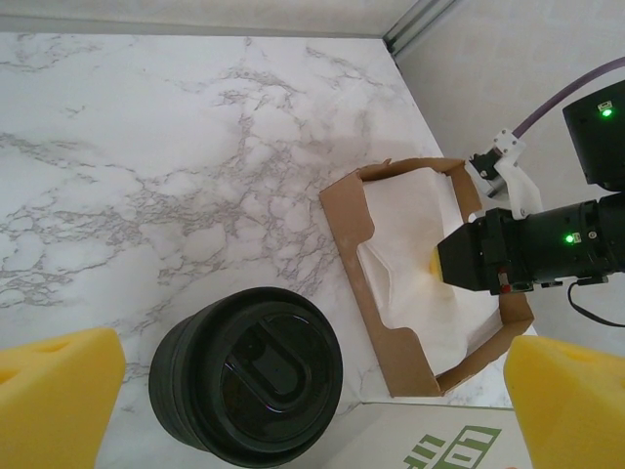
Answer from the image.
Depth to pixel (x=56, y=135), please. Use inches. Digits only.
10.1

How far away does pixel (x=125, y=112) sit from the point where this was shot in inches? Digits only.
11.5

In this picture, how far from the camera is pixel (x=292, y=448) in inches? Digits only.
7.4

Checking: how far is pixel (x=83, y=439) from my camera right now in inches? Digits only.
3.2

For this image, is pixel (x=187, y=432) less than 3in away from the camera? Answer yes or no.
No

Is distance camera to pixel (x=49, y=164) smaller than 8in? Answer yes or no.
No

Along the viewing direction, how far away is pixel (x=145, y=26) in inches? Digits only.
13.0

